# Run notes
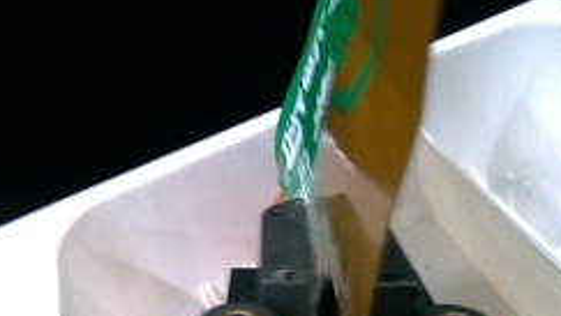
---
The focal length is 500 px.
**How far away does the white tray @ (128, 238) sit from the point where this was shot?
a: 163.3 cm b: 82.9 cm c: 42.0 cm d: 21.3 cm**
d

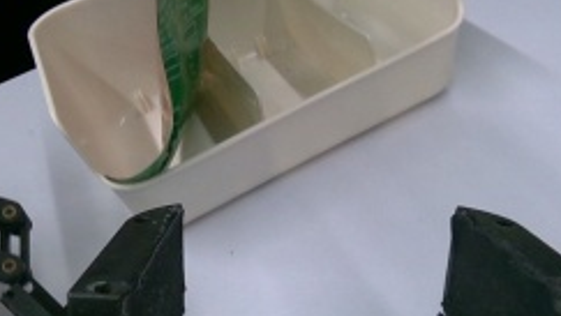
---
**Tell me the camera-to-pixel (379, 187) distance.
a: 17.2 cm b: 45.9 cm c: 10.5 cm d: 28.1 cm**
d

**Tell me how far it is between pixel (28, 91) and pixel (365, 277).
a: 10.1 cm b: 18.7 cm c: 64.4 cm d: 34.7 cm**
d

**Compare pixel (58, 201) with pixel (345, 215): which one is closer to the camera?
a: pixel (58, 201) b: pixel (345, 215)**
b

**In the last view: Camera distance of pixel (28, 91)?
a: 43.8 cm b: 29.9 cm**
a

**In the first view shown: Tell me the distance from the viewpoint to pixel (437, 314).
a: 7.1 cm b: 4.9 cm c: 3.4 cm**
a

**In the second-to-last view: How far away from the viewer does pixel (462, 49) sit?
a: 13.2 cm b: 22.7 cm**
b

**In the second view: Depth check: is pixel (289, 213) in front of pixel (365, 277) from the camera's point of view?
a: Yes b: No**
b

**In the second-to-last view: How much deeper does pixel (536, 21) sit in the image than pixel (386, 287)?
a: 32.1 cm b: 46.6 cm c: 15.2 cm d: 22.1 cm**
c

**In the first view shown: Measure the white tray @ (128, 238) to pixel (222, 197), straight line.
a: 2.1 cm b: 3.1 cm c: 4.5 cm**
c

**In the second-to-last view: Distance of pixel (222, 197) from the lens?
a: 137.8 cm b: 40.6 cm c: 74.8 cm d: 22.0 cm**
d

